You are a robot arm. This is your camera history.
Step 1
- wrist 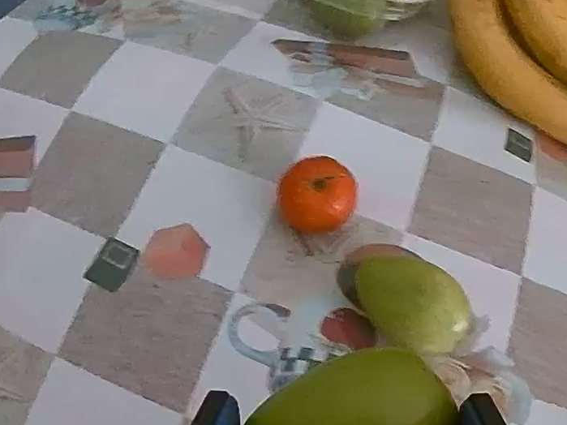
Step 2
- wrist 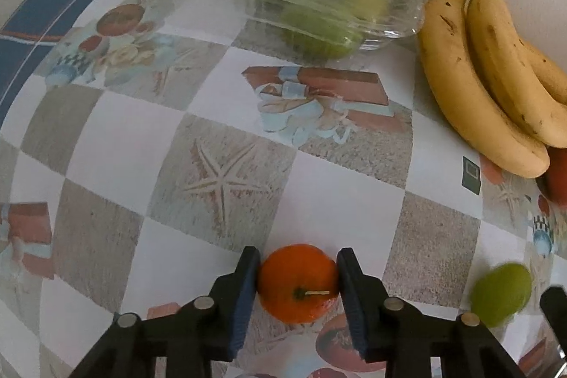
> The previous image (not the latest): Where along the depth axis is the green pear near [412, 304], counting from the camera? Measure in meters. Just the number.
0.207
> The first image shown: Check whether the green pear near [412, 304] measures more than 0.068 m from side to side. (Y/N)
N
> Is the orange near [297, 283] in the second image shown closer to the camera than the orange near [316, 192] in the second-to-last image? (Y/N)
Y
